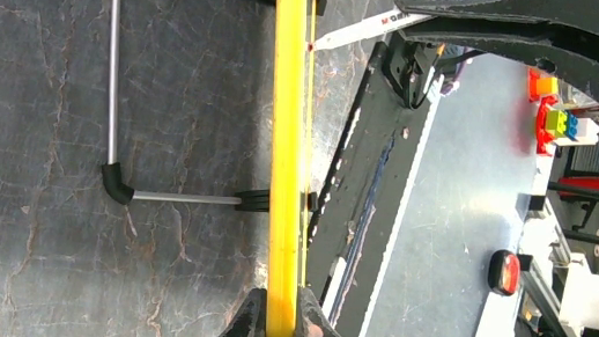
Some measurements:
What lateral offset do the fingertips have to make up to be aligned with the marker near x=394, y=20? right 6 centimeters
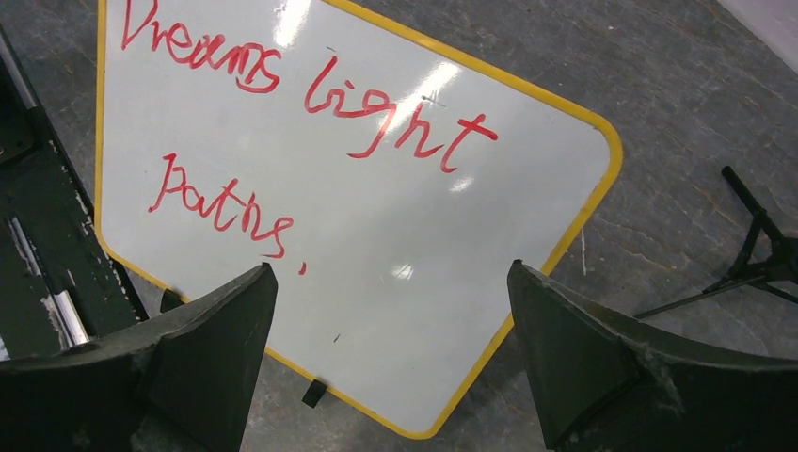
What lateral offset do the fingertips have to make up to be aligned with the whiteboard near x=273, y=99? left 8 centimeters
